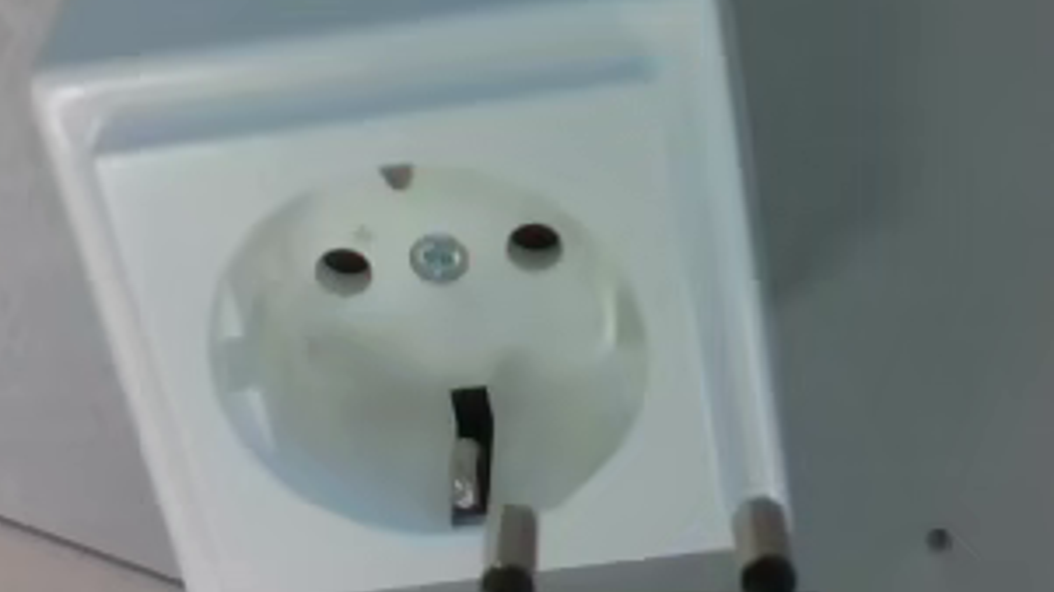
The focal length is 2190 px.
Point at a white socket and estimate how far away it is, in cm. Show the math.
Pixel: (390, 110)
Opposite edges: (87, 255), (743, 172)
Size in pixels = √((743 − 87)² + (255 − 172)²) = 661 px
True size ≈ 5.8 cm
Depth = focal length × true size ÷ size in pixels = 2190 × 5.8 ÷ 661 = 19.2 cm
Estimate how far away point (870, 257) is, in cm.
24.4
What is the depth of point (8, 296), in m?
0.25
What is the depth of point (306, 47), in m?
0.19
